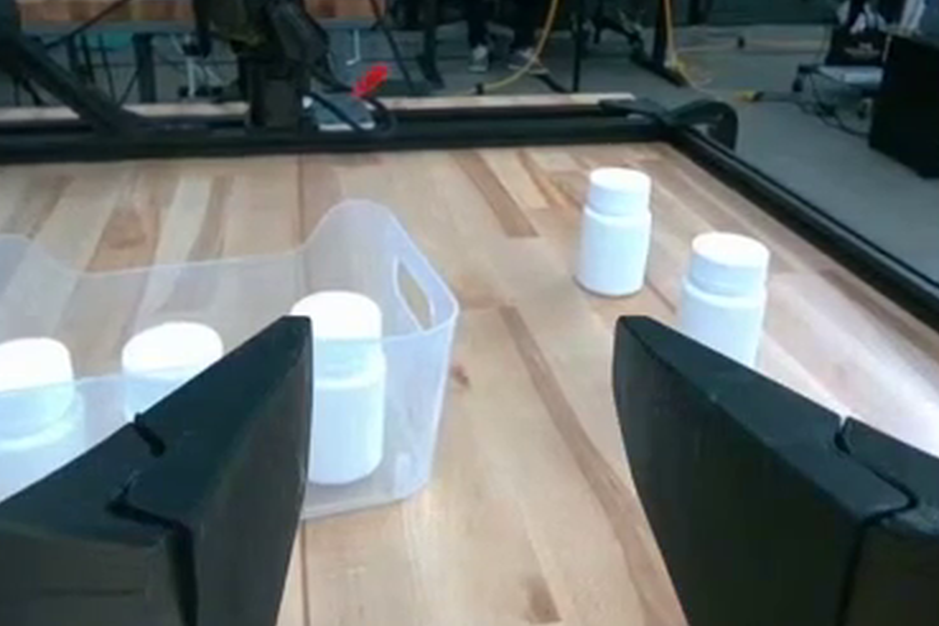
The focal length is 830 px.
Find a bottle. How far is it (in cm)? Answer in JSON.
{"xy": [614, 253], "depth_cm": 49.9}
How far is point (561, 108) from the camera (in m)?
0.857
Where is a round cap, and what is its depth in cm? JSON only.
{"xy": [726, 253], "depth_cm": 39.7}
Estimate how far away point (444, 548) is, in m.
0.316
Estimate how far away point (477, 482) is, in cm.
35.2
